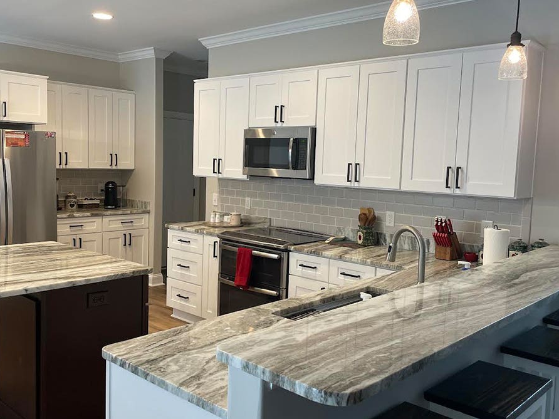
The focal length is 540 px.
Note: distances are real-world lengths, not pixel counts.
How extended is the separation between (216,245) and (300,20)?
2056 millimetres

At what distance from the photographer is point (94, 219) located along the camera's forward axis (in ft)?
18.8

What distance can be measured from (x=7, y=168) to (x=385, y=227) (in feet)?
11.1

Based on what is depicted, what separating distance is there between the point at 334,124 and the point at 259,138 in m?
0.74

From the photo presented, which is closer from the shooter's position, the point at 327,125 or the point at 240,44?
the point at 327,125

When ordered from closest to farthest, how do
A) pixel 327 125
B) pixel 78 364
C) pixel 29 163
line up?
pixel 78 364 < pixel 327 125 < pixel 29 163

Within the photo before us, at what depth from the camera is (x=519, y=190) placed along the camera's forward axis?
3374 mm

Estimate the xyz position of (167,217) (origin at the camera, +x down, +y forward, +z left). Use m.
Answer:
(0.10, 7.11, 1.50)

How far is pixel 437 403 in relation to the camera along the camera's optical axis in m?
1.75

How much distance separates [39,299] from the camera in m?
2.65

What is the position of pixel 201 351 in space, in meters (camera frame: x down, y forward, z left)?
(0.47, 1.78, 0.26)

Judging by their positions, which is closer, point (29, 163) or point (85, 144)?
point (29, 163)

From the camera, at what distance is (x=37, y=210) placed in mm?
5047

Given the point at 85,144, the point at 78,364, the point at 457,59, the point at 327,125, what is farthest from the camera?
the point at 85,144

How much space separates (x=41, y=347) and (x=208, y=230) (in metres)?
2.19

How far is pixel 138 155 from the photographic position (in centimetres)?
638

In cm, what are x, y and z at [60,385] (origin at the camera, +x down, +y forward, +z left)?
(90, 269, 111)

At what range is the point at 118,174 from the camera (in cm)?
658

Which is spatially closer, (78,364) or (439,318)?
(439,318)

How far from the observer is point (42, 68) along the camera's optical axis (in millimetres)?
5797

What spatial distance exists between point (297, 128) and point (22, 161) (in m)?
2.60

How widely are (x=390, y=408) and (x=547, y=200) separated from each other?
2411mm

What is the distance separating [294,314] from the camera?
2226 millimetres
